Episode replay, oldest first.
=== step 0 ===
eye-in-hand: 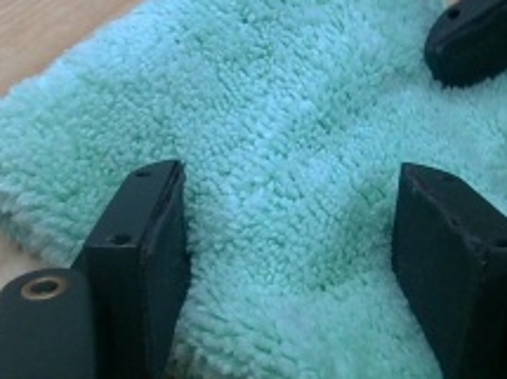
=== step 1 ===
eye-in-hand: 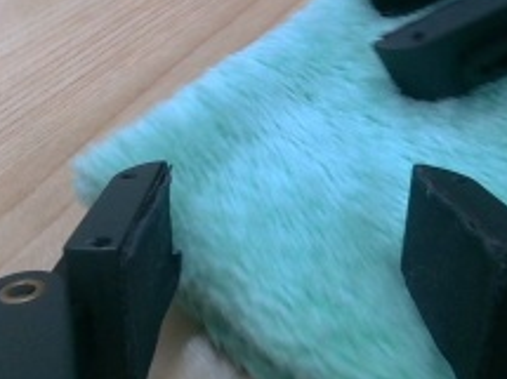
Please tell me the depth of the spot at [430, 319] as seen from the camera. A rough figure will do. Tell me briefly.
9 centimetres, roughly.
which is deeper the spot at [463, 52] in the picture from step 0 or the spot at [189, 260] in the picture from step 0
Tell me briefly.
The spot at [463, 52] in the picture from step 0 is further away.
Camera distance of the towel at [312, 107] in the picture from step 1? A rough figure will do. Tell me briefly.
13 centimetres or so.
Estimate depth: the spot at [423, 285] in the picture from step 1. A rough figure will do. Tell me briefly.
Looks like 9 centimetres.
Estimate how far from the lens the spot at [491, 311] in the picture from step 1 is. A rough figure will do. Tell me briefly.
It's about 7 centimetres away.
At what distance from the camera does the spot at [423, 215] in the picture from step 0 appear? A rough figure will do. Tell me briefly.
9 centimetres from the camera.
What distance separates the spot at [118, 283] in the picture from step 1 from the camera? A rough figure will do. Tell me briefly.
Depth: 7 centimetres.
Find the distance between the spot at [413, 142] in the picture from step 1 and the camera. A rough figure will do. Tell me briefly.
Roughly 12 centimetres from the viewpoint.
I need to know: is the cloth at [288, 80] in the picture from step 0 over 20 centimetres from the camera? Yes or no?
no
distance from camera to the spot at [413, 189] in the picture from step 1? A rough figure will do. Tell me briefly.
Its depth is about 9 centimetres.
